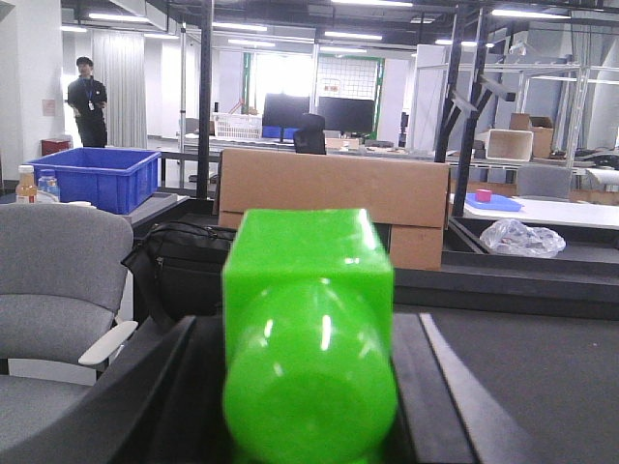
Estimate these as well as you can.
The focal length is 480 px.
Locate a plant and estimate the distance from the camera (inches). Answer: I don't see any plant in this image.
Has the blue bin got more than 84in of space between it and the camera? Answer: No
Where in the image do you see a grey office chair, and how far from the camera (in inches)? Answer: (54, 291), 48.1in
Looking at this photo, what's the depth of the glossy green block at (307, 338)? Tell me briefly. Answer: Approximately 2.9in.
